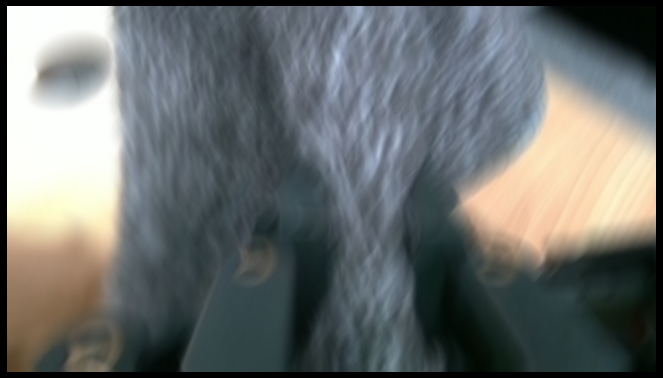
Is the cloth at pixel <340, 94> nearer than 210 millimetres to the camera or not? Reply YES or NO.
YES.
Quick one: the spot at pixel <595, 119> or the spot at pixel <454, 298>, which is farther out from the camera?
Probably the spot at pixel <595, 119>.
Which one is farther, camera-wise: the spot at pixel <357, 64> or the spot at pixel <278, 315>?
Looks like the spot at pixel <357, 64>.
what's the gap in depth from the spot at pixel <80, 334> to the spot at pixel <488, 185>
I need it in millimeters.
Approximately 221 millimetres.
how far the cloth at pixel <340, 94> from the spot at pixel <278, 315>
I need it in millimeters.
Estimated: 49 millimetres.
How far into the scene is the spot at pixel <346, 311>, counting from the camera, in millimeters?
I'd estimate 82 millimetres.
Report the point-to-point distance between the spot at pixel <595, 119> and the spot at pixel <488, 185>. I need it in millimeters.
About 107 millimetres.
